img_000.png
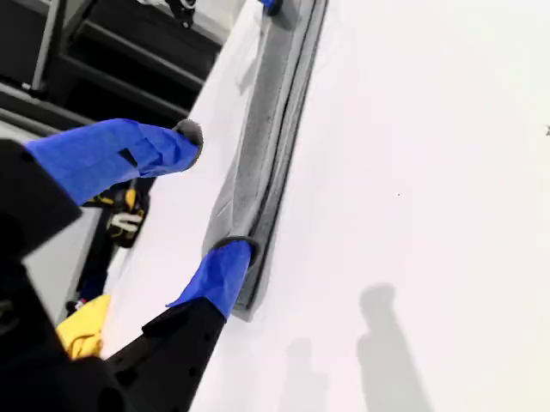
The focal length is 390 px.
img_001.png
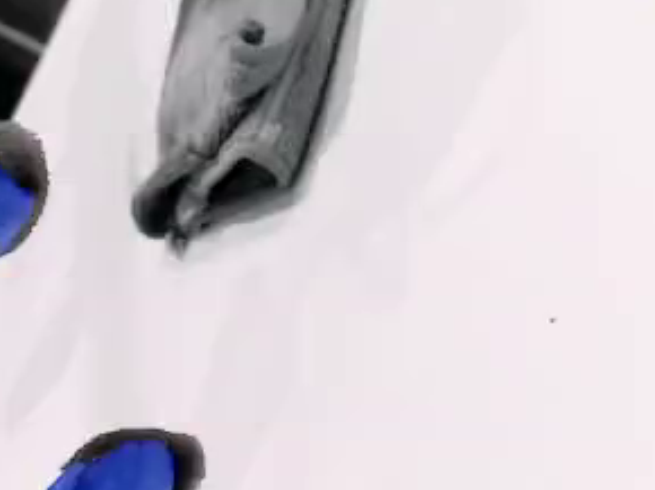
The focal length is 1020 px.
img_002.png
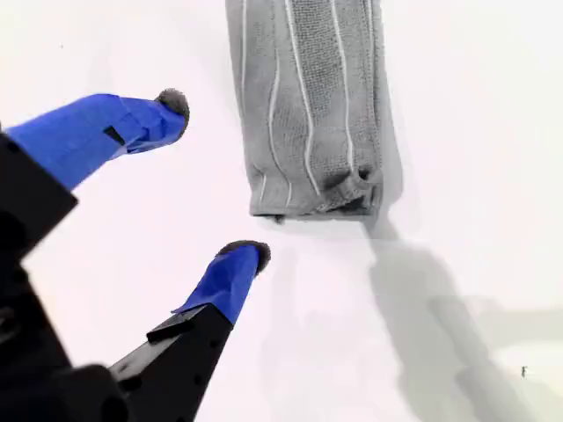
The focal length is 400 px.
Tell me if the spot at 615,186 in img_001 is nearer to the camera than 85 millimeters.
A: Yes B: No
B: No
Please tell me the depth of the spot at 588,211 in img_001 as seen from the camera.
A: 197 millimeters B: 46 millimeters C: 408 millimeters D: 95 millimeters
A: 197 millimeters
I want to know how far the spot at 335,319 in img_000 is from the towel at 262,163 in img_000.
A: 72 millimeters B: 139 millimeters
B: 139 millimeters
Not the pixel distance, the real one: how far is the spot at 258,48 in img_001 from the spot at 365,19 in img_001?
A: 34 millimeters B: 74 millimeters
A: 34 millimeters
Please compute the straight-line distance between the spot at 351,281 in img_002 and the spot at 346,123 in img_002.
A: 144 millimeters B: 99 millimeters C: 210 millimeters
B: 99 millimeters
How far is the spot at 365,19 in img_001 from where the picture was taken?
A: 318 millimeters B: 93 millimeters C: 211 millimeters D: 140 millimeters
A: 318 millimeters
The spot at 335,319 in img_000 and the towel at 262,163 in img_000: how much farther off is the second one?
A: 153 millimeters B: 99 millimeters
B: 99 millimeters
